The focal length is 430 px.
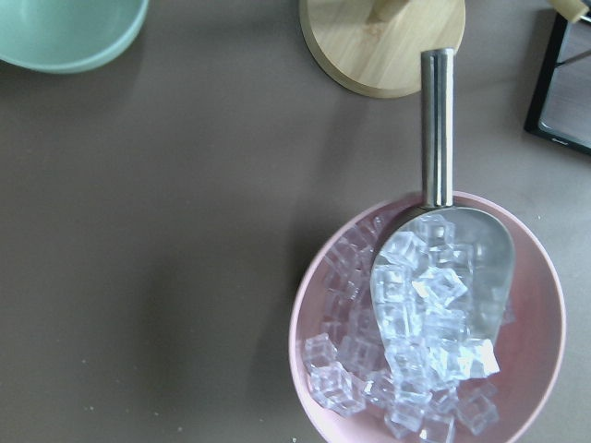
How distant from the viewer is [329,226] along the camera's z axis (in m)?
0.372

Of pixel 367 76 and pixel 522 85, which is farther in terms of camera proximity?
pixel 522 85

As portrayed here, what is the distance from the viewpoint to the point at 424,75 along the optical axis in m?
0.238

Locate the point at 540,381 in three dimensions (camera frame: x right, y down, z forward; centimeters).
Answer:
(17.7, 11.7, 30.9)

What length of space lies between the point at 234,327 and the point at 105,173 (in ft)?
0.540

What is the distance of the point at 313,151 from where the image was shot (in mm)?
370

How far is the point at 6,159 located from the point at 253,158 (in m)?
0.193

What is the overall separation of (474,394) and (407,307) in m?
0.098

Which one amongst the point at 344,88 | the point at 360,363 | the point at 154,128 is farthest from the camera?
the point at 344,88

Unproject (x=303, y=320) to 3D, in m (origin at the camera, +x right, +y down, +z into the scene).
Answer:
(0.005, 0.077, 0.327)

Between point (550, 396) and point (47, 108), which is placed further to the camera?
point (550, 396)

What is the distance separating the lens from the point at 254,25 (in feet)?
1.187

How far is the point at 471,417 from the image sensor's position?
31.6 centimetres

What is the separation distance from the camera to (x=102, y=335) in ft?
1.135

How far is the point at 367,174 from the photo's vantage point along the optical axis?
37.7 cm

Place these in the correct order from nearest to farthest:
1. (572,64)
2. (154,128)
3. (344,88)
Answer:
(154,128), (344,88), (572,64)

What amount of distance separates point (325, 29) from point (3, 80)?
0.260m

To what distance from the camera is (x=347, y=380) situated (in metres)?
0.313

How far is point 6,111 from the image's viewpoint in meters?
0.333

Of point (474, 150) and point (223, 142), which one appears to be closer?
point (223, 142)

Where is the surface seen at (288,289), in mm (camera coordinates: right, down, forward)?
(-7, 60, 368)

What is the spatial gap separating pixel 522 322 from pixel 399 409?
12.1 cm

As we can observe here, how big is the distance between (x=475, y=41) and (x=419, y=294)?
251 mm
